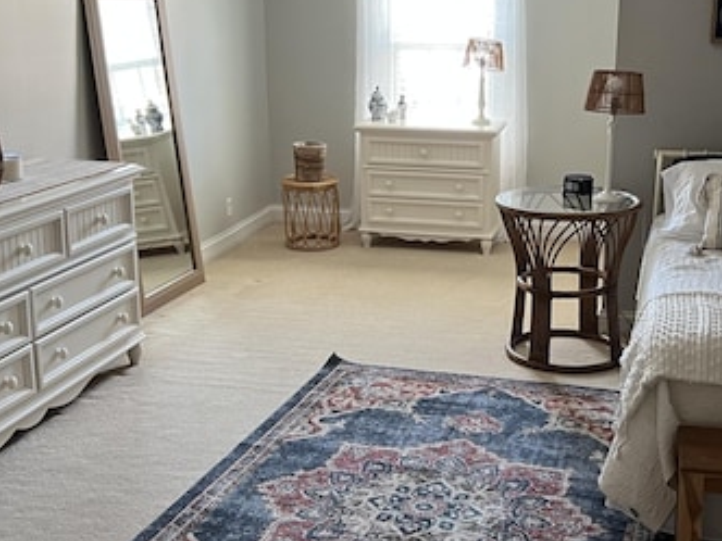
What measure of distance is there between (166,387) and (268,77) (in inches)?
123

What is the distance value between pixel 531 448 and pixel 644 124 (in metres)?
1.80

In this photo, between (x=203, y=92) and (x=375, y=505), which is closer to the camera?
(x=375, y=505)

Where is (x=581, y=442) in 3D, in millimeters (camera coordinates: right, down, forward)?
(765, 595, 3682)

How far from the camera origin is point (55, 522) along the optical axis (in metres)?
3.26

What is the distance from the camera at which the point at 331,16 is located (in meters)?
6.70

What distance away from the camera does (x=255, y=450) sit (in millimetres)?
3683

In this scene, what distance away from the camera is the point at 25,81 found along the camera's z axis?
177 inches

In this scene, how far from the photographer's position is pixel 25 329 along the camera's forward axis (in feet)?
12.3

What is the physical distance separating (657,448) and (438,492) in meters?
0.77

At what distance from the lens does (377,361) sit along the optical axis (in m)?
4.51

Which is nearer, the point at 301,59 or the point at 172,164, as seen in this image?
the point at 172,164

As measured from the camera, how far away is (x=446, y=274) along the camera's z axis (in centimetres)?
586

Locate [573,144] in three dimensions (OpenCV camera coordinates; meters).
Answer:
(1.29, -0.77, 6.48)

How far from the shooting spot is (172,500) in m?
3.38

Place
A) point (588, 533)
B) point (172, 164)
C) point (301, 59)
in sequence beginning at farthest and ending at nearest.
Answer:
point (301, 59), point (172, 164), point (588, 533)

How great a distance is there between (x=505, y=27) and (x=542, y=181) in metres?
0.97

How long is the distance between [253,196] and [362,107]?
34.8 inches

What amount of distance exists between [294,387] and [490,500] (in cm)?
119

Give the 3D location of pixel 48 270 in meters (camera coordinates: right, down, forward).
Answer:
(-1.08, 0.00, 3.86)

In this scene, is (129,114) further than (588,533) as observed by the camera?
Yes

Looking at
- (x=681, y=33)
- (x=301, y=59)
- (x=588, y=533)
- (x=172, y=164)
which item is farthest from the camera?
(x=301, y=59)

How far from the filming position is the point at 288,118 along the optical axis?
275 inches
